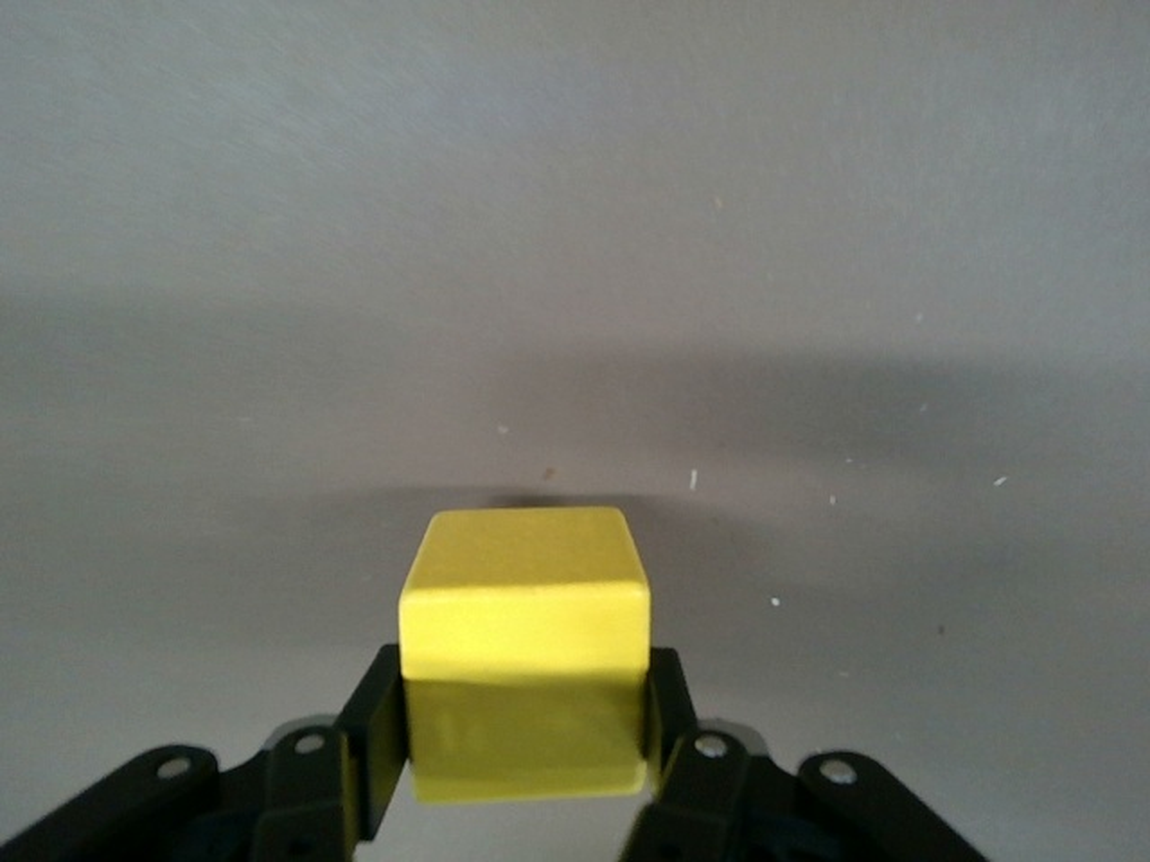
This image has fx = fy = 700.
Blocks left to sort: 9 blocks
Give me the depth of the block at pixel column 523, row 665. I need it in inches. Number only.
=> 5.5
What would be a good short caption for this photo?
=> A yellow cube held between two black gripper fingers.
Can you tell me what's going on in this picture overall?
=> A black two-fingered gripper is holding a yellow cube with rounded edges. Behind it is a plain grey surface with soft shadows and a few tiny specks.
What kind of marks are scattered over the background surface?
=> Tiny, mostly pale specks
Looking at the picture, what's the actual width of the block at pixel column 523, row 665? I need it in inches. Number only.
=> 2.0
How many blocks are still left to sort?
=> 9 blocks
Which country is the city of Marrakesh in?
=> Marrakesh is in Morocco.
